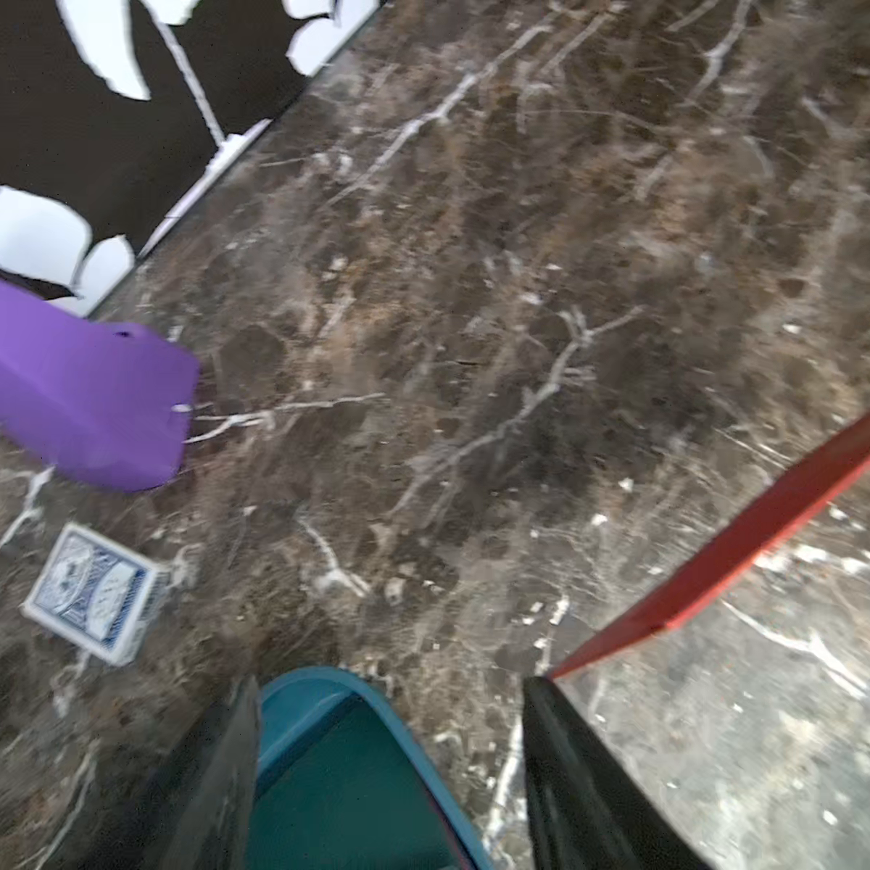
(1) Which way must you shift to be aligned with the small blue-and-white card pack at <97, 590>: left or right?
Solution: Left
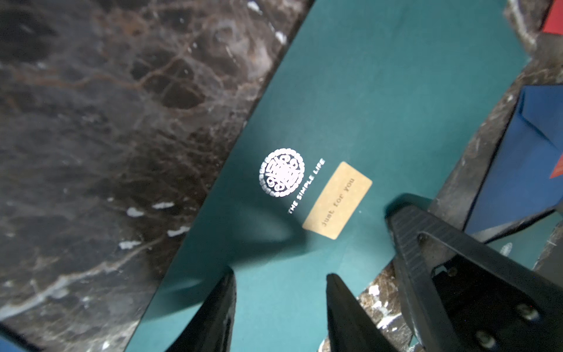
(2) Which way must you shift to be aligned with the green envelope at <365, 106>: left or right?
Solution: Right
